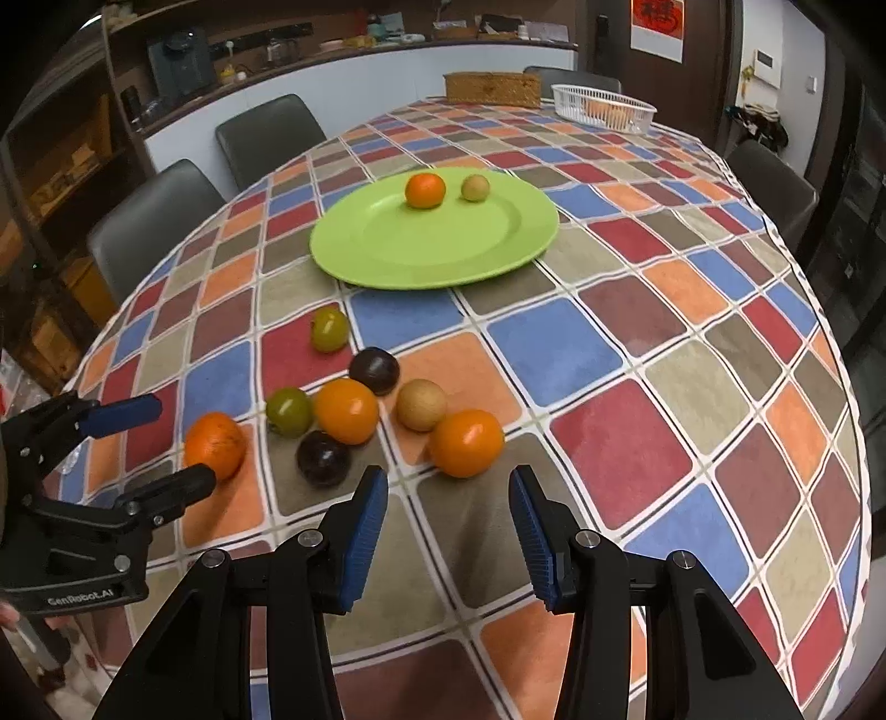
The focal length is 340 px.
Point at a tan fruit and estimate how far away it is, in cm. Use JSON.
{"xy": [421, 405], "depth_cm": 16.6}
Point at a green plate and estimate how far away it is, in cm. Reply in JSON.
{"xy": [388, 261], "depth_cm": 26.1}
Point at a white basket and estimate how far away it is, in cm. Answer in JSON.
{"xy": [604, 108], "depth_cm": 51.0}
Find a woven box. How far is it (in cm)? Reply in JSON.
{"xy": [492, 89], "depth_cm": 64.9}
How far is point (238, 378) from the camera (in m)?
0.214
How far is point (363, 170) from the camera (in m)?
0.417
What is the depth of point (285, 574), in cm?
6.4
